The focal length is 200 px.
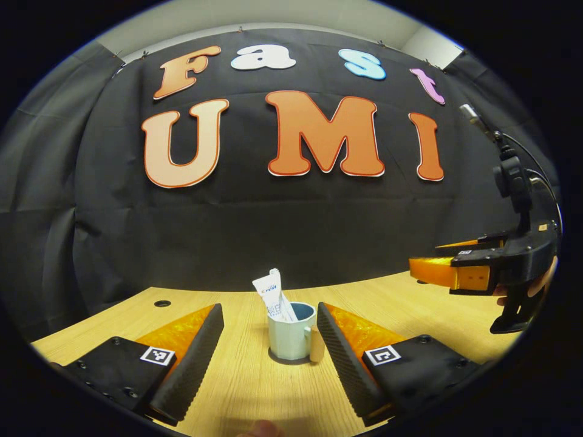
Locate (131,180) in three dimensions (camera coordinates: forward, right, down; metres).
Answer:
(0.479, -0.531, -0.152)

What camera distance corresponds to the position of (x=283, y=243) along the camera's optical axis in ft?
1.965

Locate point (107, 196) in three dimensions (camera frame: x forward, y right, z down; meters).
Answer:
(0.423, -0.601, -0.091)

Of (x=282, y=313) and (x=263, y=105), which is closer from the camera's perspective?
(x=282, y=313)

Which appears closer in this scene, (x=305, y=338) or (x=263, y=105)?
(x=305, y=338)

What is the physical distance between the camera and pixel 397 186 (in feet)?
2.037

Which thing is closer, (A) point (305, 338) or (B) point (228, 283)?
(A) point (305, 338)

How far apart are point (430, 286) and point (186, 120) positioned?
3.597 ft

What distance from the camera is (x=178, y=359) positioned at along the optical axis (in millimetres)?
55

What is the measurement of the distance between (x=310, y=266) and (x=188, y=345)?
1.903ft

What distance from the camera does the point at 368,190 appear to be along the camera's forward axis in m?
0.616

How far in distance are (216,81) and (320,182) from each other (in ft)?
1.816

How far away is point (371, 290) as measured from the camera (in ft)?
1.884

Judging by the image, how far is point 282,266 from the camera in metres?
0.610

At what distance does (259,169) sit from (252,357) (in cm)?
53.8

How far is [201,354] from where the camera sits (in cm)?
7.2

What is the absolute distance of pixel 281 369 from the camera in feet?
0.800

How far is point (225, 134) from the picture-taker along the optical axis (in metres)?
0.508

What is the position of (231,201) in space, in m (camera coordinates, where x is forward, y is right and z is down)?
(0.549, -0.176, -0.057)

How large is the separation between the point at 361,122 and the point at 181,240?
73.8 centimetres

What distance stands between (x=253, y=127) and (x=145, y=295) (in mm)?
728
